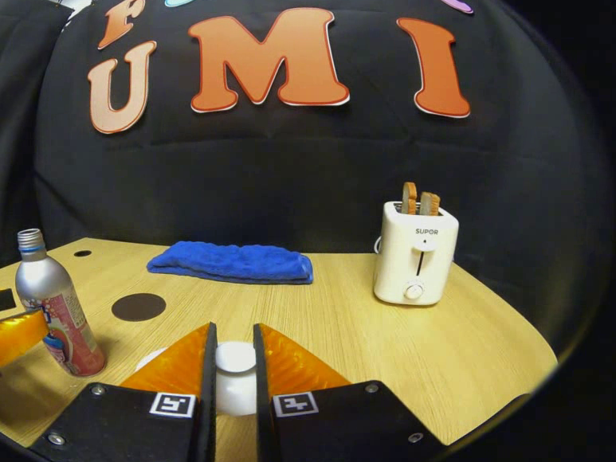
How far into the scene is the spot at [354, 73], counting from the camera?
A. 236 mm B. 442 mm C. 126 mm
B.
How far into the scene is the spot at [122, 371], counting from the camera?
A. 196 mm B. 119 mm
A.
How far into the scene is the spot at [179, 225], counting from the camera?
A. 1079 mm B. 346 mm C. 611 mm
C.
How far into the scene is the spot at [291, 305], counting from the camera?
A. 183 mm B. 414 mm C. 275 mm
B.
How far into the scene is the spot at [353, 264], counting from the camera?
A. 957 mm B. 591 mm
B.
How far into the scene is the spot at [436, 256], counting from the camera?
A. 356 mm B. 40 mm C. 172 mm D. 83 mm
A.
